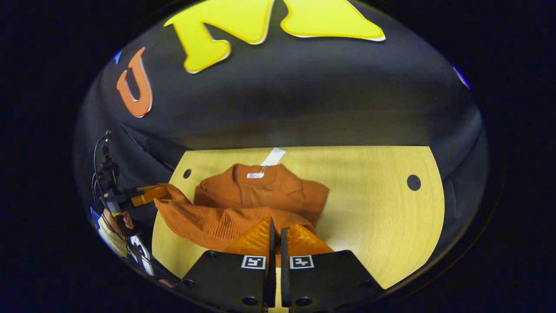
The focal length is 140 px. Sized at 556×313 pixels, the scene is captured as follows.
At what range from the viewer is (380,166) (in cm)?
33.9

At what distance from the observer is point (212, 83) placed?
20.8cm

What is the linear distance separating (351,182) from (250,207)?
289 mm

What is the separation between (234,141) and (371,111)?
420 millimetres

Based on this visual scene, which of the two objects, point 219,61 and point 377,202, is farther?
point 377,202

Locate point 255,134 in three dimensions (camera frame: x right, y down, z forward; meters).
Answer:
(-0.069, -0.086, 0.398)

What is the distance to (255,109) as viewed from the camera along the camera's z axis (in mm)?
281

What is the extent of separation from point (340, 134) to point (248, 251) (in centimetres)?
36.8

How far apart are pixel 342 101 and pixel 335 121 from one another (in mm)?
74

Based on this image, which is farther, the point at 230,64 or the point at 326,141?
the point at 326,141

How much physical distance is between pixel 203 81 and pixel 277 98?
15.5 centimetres

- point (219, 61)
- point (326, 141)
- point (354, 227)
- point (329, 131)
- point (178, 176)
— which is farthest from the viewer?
point (178, 176)

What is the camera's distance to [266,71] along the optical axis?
0.595ft

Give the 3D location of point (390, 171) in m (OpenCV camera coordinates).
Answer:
(0.332, 0.037, 0.317)

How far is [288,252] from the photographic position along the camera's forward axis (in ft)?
0.24

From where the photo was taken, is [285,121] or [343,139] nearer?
[285,121]

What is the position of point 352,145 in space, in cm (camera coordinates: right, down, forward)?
(24.2, -5.3, 41.3)

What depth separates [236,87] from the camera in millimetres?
219

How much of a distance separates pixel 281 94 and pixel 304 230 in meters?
0.24

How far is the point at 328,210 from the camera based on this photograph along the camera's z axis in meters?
0.32

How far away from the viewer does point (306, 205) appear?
31.7 centimetres

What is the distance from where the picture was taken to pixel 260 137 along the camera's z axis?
416 mm

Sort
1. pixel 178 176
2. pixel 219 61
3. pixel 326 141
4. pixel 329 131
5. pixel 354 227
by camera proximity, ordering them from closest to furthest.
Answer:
pixel 219 61
pixel 354 227
pixel 329 131
pixel 326 141
pixel 178 176
